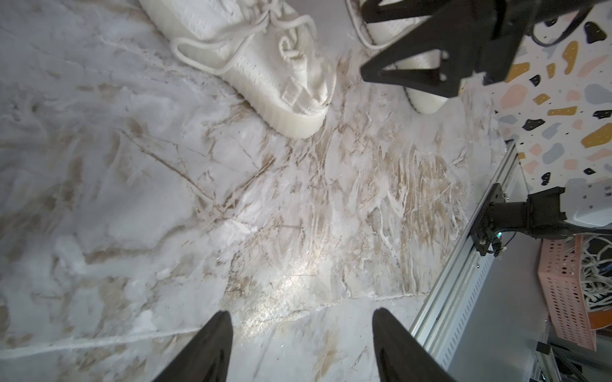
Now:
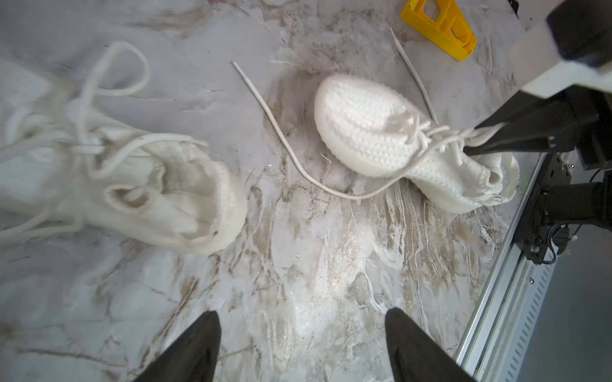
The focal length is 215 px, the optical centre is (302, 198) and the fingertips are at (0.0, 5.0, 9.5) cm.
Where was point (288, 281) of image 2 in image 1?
[332, 190]
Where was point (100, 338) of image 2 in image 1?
[201, 169]
